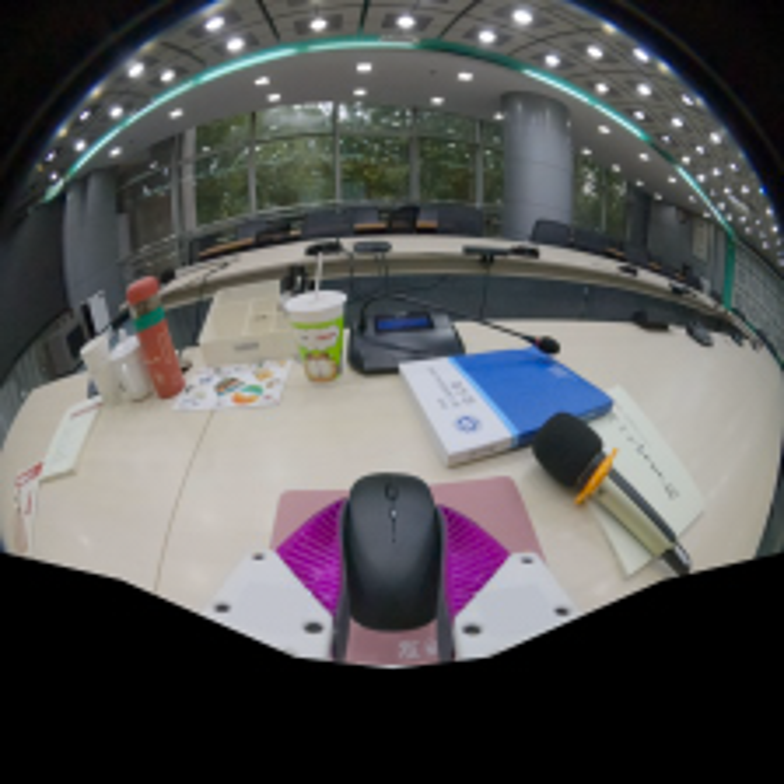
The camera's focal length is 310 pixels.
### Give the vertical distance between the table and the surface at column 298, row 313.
12.7 cm

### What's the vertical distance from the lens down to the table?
27.0 cm

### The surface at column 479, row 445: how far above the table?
2.6 cm

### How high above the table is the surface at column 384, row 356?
2.3 cm

